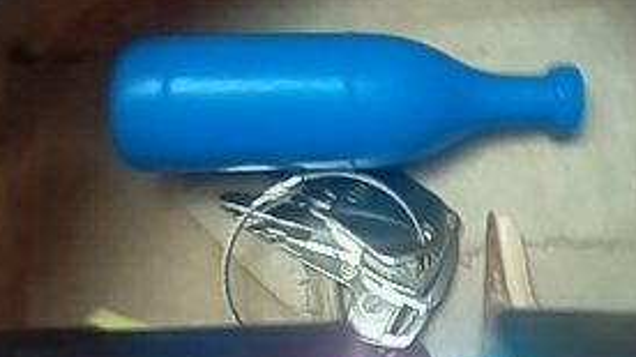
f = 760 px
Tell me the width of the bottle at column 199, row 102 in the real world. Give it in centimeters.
approximately 3.1 centimeters
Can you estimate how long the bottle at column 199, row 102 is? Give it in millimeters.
approximately 113 millimeters
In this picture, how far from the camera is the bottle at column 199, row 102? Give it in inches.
approximately 6.8 inches
